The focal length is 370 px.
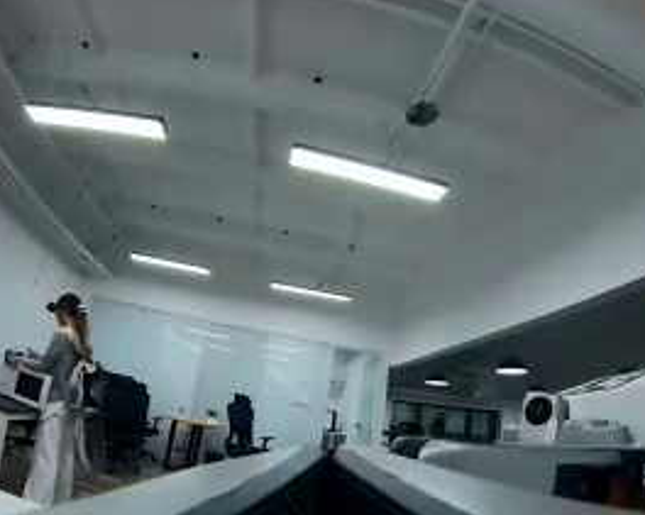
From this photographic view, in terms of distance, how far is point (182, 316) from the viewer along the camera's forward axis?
5570mm

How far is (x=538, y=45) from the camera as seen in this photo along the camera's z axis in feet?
6.937

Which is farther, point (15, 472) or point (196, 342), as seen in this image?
point (196, 342)

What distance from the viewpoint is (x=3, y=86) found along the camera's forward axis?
2.812 metres

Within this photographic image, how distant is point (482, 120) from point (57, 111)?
11.378ft

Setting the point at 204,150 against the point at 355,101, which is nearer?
the point at 355,101

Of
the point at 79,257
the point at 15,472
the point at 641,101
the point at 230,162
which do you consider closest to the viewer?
the point at 641,101

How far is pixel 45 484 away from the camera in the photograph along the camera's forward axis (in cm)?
190.5

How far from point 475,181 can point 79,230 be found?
5.585 metres

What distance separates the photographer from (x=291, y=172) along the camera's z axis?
4.211 meters

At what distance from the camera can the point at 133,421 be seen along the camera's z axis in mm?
4650

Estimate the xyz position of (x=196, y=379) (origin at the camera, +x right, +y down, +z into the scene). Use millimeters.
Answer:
(-1922, 1854, 5284)

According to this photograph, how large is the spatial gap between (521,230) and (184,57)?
3595 mm

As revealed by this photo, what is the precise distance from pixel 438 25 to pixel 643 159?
174.5cm

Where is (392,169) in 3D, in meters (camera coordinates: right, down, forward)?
(0.502, -0.641, 2.615)

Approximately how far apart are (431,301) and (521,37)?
3813mm

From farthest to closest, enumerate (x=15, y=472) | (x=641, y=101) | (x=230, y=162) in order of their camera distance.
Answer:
(x=230, y=162)
(x=15, y=472)
(x=641, y=101)

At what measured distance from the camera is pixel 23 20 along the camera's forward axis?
7.989 ft

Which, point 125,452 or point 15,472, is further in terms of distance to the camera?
point 125,452

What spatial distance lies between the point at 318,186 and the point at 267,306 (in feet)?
7.686

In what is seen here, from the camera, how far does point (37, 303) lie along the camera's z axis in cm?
451.3

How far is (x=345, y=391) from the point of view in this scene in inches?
221.77

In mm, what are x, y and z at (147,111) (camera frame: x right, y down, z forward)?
(-1802, -1530, 3500)
